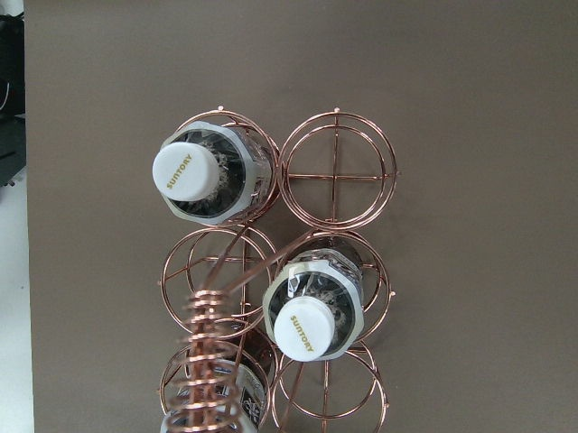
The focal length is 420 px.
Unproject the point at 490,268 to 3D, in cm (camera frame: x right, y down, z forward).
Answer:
(19.6, 4.8, 40.8)

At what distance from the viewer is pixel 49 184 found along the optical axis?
44.7 centimetres

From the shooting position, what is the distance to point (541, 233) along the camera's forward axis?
40.1 centimetres

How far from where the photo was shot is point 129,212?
0.44 m

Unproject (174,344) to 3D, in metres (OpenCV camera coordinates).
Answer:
(-0.121, 0.133, 0.444)

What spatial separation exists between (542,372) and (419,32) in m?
0.35

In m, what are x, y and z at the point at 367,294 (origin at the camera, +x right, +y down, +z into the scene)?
(0.078, 0.076, 0.421)

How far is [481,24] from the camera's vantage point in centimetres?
39.6

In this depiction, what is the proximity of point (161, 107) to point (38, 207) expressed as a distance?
0.567ft

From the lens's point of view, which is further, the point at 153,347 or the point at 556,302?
the point at 153,347

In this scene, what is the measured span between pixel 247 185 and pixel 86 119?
0.28 m

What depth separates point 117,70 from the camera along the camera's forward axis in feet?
1.42

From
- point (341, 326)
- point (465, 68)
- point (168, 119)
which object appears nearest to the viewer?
point (341, 326)

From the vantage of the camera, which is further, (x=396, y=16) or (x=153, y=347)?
(x=153, y=347)

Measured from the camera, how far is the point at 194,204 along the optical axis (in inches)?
9.46

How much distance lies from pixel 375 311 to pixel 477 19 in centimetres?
29.8

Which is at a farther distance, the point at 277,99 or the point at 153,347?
the point at 153,347

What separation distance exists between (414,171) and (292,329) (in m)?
0.26

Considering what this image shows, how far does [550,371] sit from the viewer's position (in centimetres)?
40.8

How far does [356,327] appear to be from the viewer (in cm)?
24.3

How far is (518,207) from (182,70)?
1.172 ft

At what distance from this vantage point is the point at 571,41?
1.276 feet

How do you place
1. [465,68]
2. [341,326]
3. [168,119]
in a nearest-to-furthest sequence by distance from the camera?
[341,326], [465,68], [168,119]
